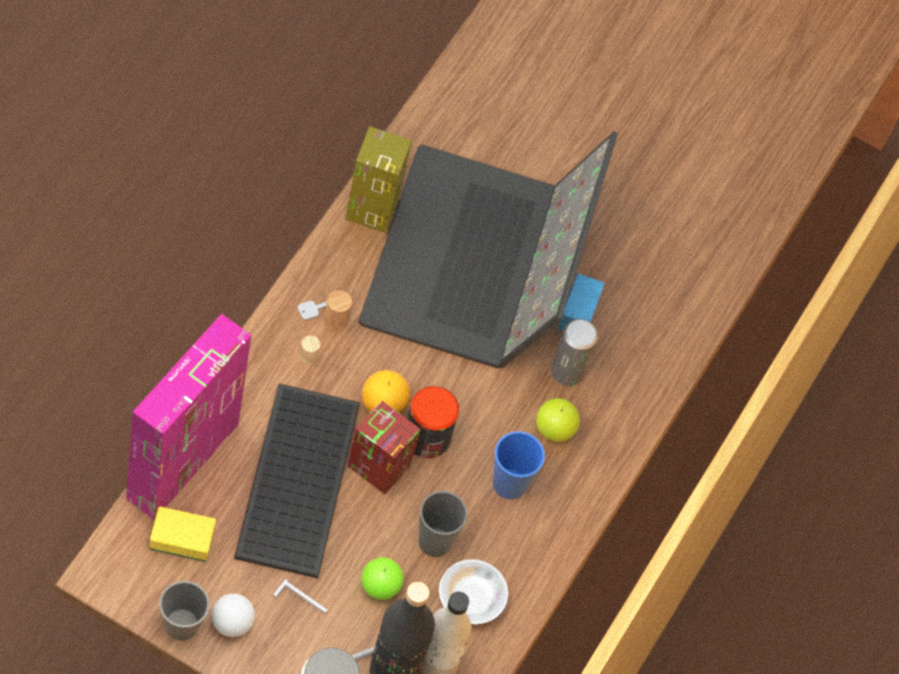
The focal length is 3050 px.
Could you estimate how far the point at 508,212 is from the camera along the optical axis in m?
4.91

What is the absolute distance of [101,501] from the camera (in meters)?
5.42

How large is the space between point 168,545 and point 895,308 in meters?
1.83

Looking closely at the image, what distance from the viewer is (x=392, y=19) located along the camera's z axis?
597.2cm

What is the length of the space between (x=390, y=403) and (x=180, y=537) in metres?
0.39

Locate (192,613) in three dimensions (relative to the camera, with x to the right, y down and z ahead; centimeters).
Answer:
(-38.2, 41.1, 452.5)

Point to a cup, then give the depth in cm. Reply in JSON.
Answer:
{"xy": [440, 522], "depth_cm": 462.5}

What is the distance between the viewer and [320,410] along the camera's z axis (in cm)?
469.3

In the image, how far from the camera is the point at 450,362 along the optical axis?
15.679 ft

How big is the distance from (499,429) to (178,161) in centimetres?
127.6

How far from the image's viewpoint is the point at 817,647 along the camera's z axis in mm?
5461

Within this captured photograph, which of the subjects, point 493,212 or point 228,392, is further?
point 493,212

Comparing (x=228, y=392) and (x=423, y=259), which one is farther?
(x=423, y=259)

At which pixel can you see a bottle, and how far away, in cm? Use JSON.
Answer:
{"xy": [405, 635], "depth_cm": 433.2}

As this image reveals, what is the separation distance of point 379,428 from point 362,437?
0.03m

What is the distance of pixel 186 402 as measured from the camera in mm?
4355

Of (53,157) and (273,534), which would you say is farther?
(53,157)

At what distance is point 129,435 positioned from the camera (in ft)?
18.00

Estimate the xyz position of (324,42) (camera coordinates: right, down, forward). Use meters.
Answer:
(-0.243, -0.573, 5.927)
